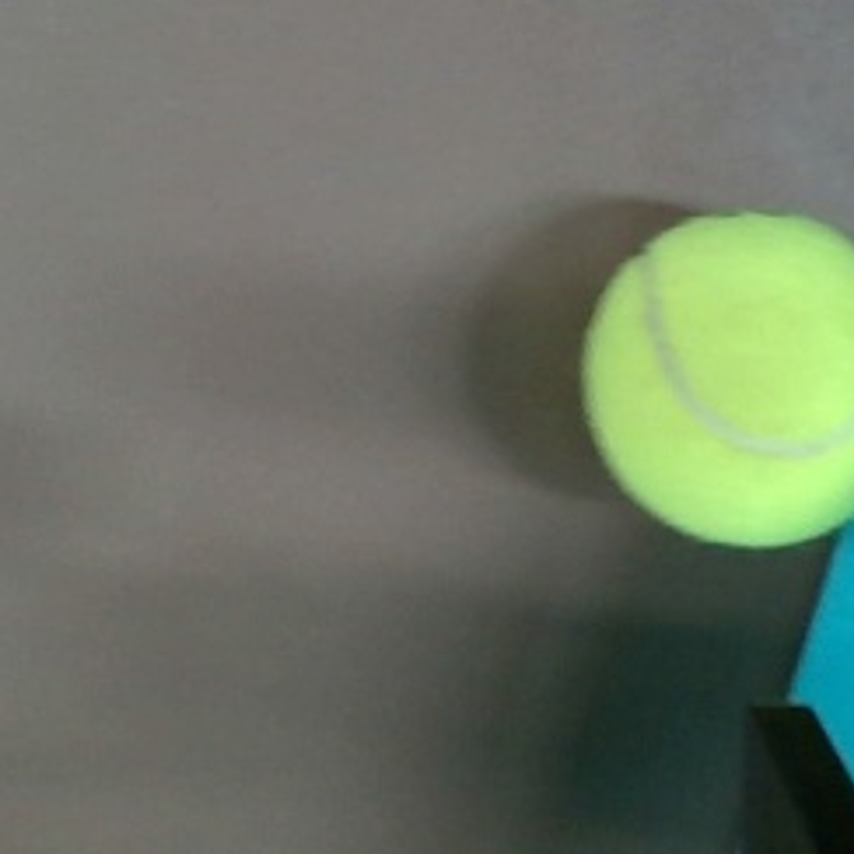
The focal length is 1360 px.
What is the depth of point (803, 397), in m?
0.254
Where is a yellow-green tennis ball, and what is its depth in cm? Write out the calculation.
Location: (754, 344)
Edges: (752, 215), (752, 544)
Size in the image = 544 - 215 = 329 px
True size: about 6.4 cm
Depth = focal length * true size / size in the image = 1360 * 6.4 / 329 = 26.5 cm
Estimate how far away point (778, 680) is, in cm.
31.9
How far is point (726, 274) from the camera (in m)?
0.260
